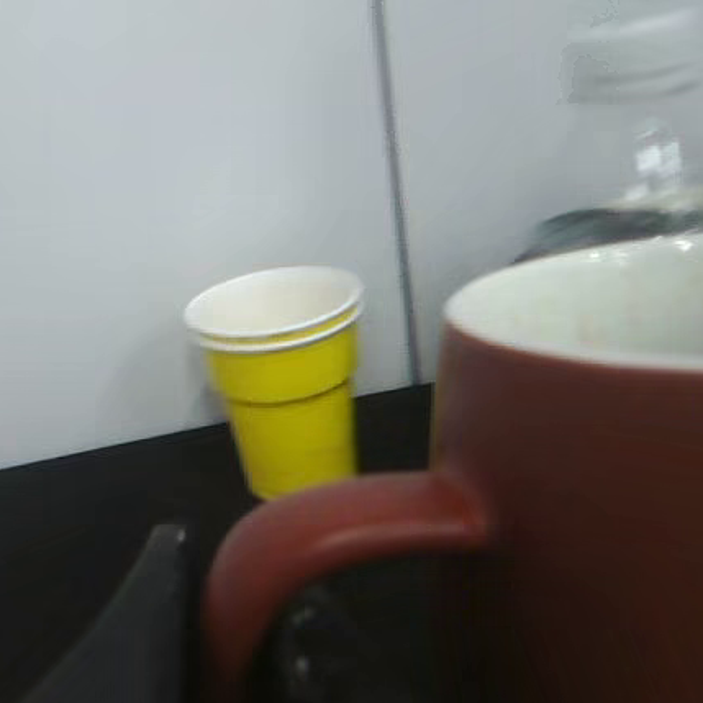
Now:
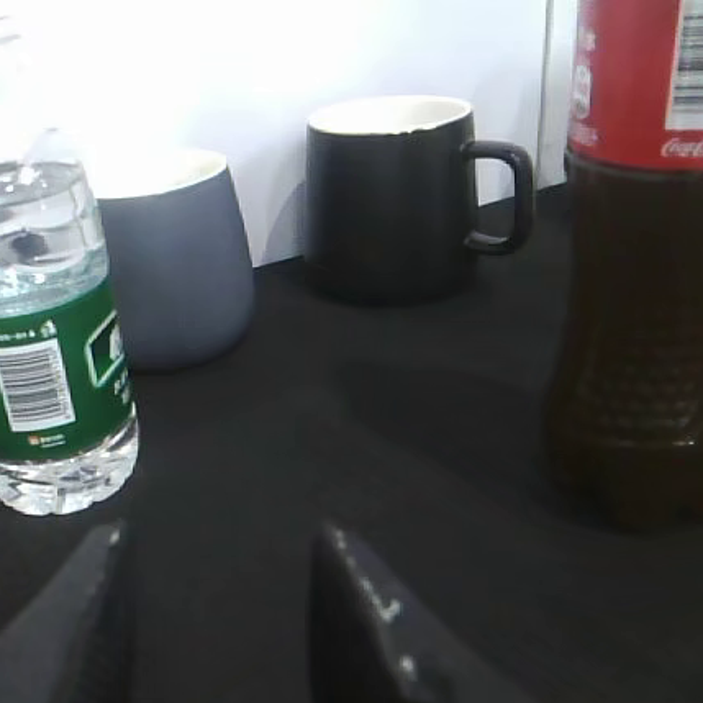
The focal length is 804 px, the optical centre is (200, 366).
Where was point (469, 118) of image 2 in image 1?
out of view
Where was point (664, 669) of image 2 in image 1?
out of view
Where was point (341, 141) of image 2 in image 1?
out of view
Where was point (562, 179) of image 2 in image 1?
out of view
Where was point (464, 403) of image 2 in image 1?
out of view
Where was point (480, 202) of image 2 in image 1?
out of view
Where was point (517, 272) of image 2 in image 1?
out of view
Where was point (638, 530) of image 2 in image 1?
out of view
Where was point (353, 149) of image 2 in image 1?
out of view
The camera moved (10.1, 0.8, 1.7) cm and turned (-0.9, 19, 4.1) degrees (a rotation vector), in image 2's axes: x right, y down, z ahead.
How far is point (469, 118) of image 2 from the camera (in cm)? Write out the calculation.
Same point in image 1: out of view, so can't triangulate
Estimated depth ~ 38.7 cm
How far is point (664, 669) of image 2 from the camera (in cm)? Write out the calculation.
Same point in image 1: out of view, so can't triangulate
Estimated depth ~ 19.4 cm
